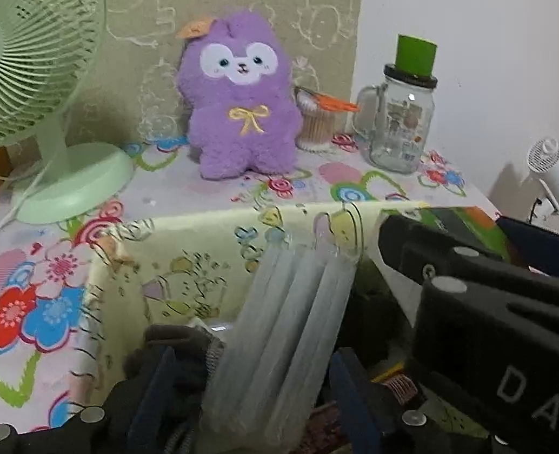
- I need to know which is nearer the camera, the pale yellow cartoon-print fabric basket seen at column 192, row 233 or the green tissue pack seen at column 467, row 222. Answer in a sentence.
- Between the pale yellow cartoon-print fabric basket seen at column 192, row 233 and the green tissue pack seen at column 467, row 222, the lens is nearest to the green tissue pack.
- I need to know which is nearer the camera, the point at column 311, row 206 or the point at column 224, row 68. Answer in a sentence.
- Between the point at column 311, row 206 and the point at column 224, row 68, the lens is nearest to the point at column 311, row 206.
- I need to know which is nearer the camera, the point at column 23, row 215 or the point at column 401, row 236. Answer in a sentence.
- Between the point at column 23, row 215 and the point at column 401, row 236, the lens is nearest to the point at column 401, row 236.
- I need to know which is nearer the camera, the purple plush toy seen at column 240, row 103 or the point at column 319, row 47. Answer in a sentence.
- Between the purple plush toy seen at column 240, row 103 and the point at column 319, row 47, the lens is nearest to the purple plush toy seen at column 240, row 103.
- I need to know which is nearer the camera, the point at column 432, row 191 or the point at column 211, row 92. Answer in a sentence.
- Between the point at column 432, row 191 and the point at column 211, row 92, the lens is nearest to the point at column 211, row 92.
